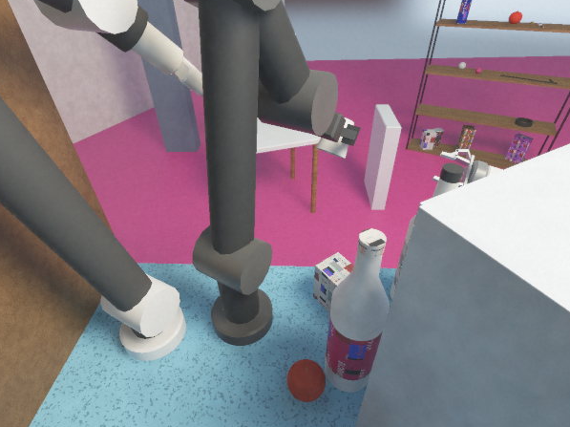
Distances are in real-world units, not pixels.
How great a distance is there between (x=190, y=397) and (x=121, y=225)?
1.527m

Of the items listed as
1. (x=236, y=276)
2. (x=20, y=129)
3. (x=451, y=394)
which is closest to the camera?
(x=451, y=394)

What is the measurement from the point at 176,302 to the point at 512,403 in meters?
0.490

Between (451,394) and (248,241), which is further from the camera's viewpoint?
(248,241)

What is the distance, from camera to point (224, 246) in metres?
0.488

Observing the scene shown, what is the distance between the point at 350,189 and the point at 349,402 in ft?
5.383

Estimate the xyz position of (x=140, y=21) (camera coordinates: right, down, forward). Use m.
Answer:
(-0.197, -0.262, 0.452)

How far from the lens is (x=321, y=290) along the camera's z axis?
643 millimetres

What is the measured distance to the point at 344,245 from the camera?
1.685 meters

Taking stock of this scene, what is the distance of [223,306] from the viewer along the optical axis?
583mm

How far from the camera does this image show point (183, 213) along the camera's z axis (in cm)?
191.4

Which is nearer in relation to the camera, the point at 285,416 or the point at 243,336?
the point at 285,416

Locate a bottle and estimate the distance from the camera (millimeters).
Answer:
(357, 317), 419 millimeters

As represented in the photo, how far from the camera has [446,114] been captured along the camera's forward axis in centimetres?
226.2

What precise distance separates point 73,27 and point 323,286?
21.86 inches

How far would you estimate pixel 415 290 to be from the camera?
0.272 meters

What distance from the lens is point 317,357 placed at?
581 millimetres

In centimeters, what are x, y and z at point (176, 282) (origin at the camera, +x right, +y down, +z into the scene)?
(-23.7, 15.0, 71.9)
